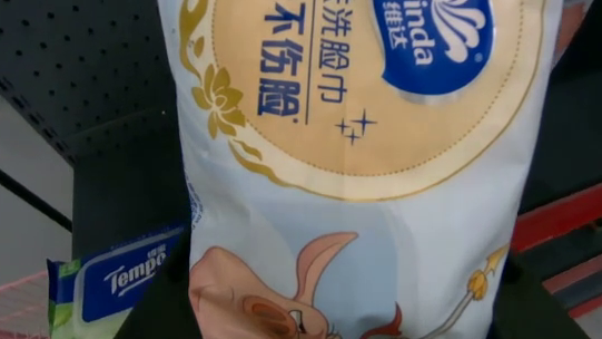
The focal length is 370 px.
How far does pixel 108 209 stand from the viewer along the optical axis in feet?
1.427

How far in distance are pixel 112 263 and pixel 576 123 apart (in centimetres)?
53.0

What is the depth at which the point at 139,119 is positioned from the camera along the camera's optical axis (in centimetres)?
49.1

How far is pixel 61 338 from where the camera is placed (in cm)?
28.5

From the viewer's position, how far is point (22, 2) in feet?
1.195

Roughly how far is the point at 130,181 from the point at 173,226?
0.478 ft

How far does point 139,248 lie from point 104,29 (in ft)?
0.795

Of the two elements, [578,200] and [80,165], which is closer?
[578,200]

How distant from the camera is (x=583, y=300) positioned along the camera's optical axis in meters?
1.093

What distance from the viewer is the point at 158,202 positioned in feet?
1.421

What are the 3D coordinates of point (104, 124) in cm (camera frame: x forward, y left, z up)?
(47.9, 25.5, 5.8)

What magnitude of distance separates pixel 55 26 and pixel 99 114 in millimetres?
112

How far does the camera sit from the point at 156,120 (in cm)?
50.0

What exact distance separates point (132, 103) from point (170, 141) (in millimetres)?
65

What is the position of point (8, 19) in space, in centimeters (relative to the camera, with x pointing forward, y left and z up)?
(37.0, 28.9, 14.7)

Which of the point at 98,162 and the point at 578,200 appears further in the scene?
the point at 98,162

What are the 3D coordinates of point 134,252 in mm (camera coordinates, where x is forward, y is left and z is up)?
(331, 152, -75)

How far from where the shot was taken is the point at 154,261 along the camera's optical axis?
322mm

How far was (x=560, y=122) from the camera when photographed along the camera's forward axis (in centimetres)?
44.4

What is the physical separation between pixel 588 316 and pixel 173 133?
4.417 ft
